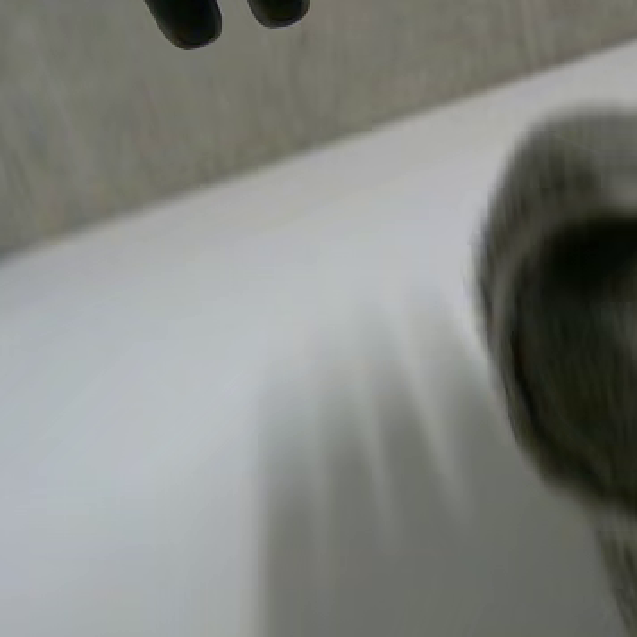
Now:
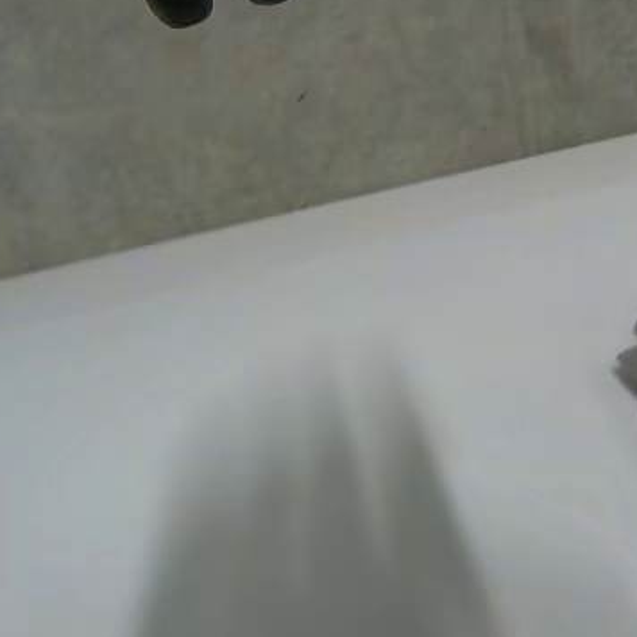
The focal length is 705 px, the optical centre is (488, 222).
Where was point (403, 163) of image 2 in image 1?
[409, 94]
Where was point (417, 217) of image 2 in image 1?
[426, 151]
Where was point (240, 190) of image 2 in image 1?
[255, 136]
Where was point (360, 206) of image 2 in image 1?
[371, 142]
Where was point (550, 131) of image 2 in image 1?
[551, 47]
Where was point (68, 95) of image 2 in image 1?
[79, 62]
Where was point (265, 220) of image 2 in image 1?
[283, 164]
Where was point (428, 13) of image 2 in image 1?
out of view
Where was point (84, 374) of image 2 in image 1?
[140, 335]
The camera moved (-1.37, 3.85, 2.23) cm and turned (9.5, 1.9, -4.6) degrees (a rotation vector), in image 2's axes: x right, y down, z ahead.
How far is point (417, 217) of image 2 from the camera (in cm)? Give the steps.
In image 1: (426, 151)
Lens distortion: small
Without the rotation = (426, 151) rotated by (-9.5, -1.9, 4.6) degrees = (404, 262)
Shift in y = 262 - 217 = 45 px
Pixels from centre = 262 - 222 = 40 px
Depth = (focal length · move down - pixels from centre · move ahead) / shift = (705 · 3.85 - 40 · 2.23) / 45 = (2714.25 - 89.2) / 45 = 2625.05 / 45 = 58.3 cm
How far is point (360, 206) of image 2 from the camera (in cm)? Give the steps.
In image 1: (371, 142)
Lens distortion: small
Without the rotation = (371, 142) rotated by (-9.5, -1.9, 4.6) degrees = (350, 249)
Shift in y = 249 - 206 = 43 px
Pixels from centre = 249 - 222 = 27 px
Depth = (focal length · move down - pixels from centre · move ahead) / shift = (705 · 3.85 - 27 · 2.23) / 43 = (2714.25 - 60.21) / 43 = 2654.04 / 43 = 61.7 cm
